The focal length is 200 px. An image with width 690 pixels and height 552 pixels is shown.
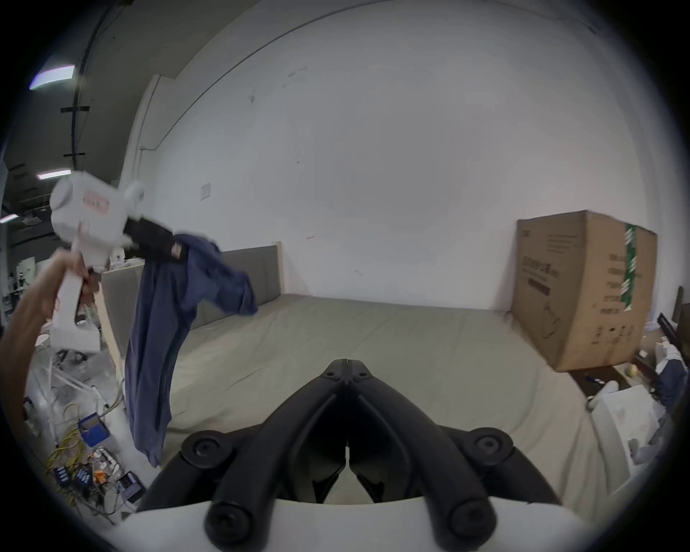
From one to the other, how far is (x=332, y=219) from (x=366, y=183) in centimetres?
30.9

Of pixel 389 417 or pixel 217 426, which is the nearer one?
pixel 389 417

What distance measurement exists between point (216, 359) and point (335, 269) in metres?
0.887

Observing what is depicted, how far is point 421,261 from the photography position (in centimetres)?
109.0

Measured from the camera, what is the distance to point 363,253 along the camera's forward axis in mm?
1221

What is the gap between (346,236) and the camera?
124.5 centimetres

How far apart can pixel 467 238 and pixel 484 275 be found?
226 millimetres

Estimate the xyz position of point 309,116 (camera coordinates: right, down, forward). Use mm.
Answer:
(-259, -1162, 1180)

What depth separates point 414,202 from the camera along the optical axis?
3.430ft

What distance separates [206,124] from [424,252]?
2874mm

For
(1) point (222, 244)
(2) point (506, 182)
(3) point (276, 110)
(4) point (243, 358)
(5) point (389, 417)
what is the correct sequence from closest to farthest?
(5) point (389, 417), (4) point (243, 358), (2) point (506, 182), (3) point (276, 110), (1) point (222, 244)

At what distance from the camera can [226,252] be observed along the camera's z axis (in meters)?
1.024

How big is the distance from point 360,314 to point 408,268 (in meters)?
0.380

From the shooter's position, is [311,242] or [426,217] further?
[311,242]

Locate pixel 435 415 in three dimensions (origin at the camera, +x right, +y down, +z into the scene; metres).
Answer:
(0.205, 0.314, 0.364)

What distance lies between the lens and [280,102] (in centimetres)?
124.6

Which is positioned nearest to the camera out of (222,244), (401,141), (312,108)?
(401,141)

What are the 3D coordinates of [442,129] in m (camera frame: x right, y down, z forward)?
(0.555, -0.834, 0.880)

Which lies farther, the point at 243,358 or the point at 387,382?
the point at 243,358

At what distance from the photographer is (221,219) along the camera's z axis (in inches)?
67.76

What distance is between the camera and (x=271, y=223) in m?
1.466

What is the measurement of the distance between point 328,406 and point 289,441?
2.8 centimetres

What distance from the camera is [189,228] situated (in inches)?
81.00
